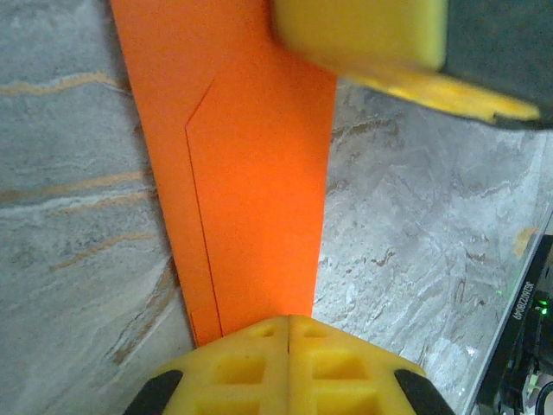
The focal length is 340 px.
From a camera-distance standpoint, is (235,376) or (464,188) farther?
(464,188)

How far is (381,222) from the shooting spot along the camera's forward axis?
0.419 feet

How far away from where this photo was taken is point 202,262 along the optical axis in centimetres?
7.5

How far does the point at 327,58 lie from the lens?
0.244 ft

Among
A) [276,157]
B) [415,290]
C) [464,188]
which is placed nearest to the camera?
[276,157]

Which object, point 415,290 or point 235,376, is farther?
point 415,290

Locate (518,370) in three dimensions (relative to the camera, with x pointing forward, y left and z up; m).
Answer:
(0.263, -0.186, -0.127)

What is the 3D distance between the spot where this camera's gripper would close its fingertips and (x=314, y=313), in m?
0.016

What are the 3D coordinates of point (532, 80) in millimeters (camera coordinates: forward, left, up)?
(59, -44, 22)

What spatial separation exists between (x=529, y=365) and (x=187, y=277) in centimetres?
30.6

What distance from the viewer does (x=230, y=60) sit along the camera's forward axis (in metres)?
0.074

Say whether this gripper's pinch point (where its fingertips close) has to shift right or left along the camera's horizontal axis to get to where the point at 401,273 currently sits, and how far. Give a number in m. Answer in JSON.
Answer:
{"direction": "right", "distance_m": 0.049}

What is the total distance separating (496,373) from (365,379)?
24.1 cm

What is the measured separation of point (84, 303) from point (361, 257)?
0.288 feet

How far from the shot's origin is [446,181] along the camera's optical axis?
165 mm

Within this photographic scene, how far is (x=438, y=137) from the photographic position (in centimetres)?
15.5

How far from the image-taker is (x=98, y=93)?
0.060 metres

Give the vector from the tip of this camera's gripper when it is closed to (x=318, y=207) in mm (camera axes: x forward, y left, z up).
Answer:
(7, -10, 35)

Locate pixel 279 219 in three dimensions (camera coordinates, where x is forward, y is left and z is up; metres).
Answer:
(0.089, 0.000, -0.003)

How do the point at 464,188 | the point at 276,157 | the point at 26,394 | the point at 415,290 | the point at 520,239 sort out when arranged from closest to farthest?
the point at 26,394 < the point at 276,157 < the point at 415,290 < the point at 464,188 < the point at 520,239

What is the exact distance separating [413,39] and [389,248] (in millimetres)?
89

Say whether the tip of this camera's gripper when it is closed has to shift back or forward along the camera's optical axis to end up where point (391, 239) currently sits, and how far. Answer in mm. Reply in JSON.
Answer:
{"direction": "forward", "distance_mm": 41}

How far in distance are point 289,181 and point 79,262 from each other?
2.02 inches

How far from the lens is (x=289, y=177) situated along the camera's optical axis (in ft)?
0.295

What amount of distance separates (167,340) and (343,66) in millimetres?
73

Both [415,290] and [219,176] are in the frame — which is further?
[415,290]

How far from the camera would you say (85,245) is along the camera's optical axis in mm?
61
